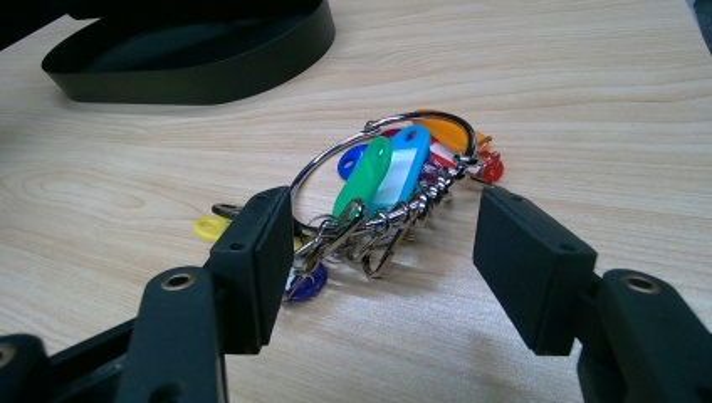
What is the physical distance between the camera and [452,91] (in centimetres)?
21.0

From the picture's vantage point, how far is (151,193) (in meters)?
0.210

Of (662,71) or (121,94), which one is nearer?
(662,71)

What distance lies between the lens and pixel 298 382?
12.1 cm

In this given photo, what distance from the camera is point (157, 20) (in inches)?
16.17

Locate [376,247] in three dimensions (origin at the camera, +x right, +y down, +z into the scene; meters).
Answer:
(0.009, 0.018, 0.146)

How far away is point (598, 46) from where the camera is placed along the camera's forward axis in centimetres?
20.8

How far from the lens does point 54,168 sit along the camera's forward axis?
255 mm

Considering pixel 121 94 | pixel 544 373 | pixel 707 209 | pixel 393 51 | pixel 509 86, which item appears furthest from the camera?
pixel 121 94

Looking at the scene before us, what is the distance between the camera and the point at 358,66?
9.99 inches

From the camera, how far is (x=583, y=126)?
0.168 metres

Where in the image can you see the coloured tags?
[395, 168]

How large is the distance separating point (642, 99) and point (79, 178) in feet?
1.073

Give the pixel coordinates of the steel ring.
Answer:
(336, 160)

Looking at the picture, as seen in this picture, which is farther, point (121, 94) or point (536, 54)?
point (121, 94)

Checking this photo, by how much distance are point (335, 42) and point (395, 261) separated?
0.210 metres

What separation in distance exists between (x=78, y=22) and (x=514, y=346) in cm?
65.5

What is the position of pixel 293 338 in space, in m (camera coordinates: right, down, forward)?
(-0.022, 0.049, 0.132)

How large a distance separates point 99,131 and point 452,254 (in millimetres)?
280
